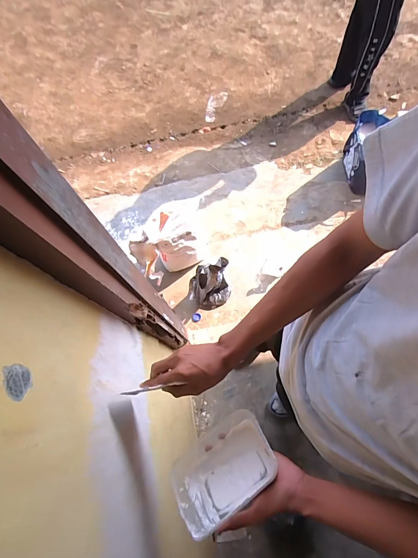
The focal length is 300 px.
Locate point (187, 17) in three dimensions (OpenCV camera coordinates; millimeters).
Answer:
(-146, -1784, 2090)

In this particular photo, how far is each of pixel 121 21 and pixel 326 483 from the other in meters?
2.826

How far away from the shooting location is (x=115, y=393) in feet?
1.659

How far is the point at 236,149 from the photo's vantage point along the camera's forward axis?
184.1cm

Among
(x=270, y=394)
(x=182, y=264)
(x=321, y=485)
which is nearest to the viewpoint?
(x=321, y=485)

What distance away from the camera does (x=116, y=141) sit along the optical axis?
194.3cm

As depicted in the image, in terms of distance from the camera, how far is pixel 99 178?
72.99 inches

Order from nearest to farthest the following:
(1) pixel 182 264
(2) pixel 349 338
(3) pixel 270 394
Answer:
(2) pixel 349 338 < (3) pixel 270 394 < (1) pixel 182 264

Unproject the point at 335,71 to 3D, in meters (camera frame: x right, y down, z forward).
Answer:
(0.807, -1.324, 1.937)

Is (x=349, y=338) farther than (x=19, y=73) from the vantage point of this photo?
No

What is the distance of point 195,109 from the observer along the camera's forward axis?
1.936 meters

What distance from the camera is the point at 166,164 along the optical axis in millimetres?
1853

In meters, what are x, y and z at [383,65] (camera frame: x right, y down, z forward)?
(1.143, -1.393, 1.981)

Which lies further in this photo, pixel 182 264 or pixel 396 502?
pixel 182 264

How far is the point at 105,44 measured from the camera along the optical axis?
2096mm

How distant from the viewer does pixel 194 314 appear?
4.927ft

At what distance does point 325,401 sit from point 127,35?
8.544 feet

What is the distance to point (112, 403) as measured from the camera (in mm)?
489

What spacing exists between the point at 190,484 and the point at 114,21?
275.2 centimetres

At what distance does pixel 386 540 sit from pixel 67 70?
2717mm

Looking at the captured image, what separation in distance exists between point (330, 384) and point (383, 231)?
0.197 metres

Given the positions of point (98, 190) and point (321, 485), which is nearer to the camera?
point (321, 485)

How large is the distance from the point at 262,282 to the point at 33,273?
1.308m
